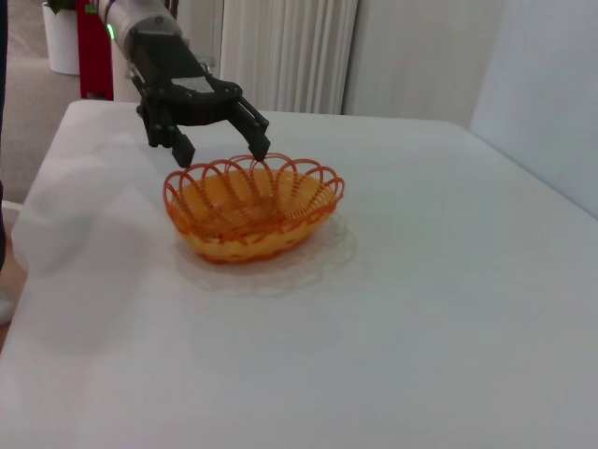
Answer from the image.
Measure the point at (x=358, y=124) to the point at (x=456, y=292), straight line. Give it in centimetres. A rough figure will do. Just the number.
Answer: 44
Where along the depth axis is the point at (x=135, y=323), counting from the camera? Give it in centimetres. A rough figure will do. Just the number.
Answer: 38
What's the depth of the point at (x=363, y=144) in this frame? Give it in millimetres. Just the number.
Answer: 770
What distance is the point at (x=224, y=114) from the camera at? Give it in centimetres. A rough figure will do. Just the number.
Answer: 50
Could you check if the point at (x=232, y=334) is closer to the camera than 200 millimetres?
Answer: No.
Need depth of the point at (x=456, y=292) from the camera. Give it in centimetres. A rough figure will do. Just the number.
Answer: 46
